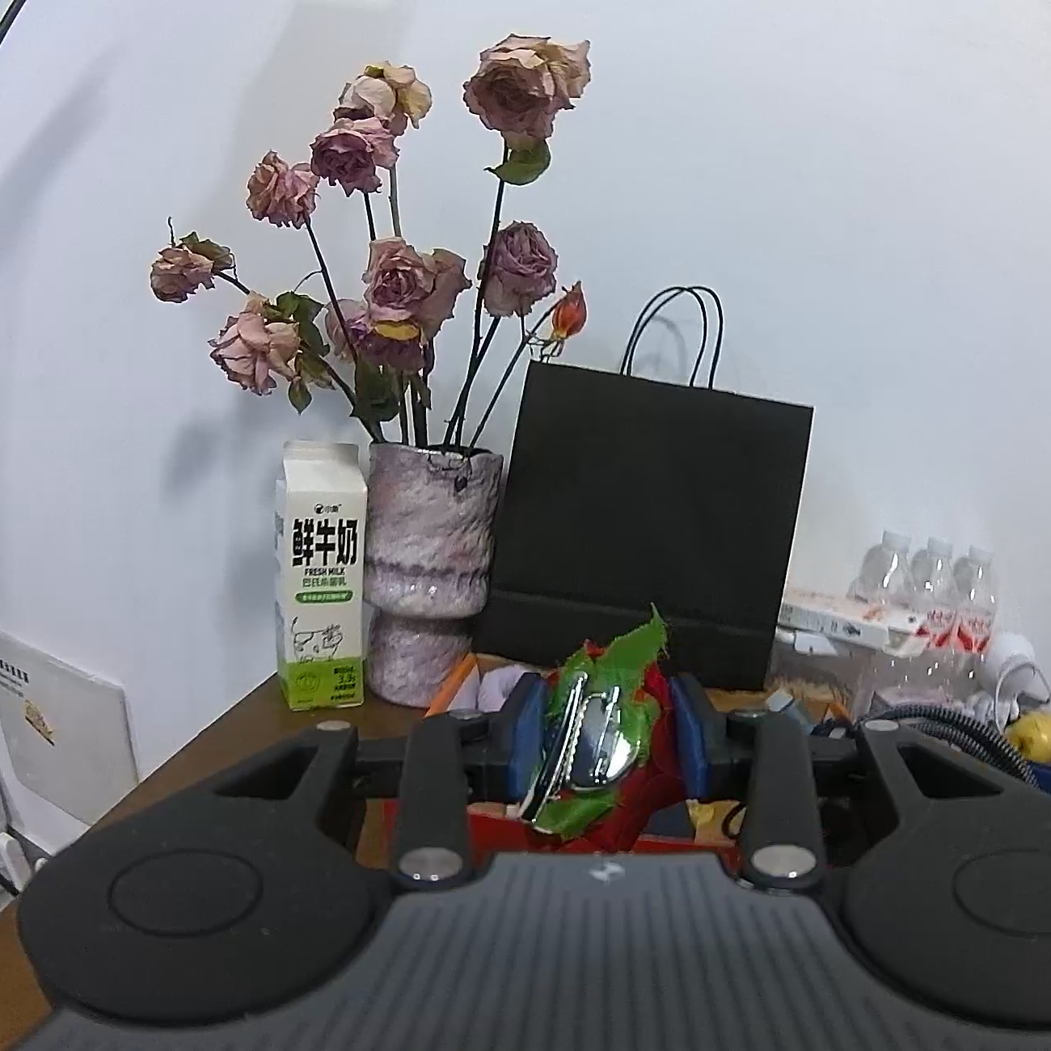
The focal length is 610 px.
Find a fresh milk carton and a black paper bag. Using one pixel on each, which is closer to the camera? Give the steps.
Fresh milk carton: pixel (322, 483), depth ≈ 46.6 cm
Black paper bag: pixel (645, 491), depth ≈ 51.4 cm
Depths: 46.6 < 51.4
Closer: fresh milk carton
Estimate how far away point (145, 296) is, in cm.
57.2
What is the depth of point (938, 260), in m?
0.581
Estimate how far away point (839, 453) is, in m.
0.620
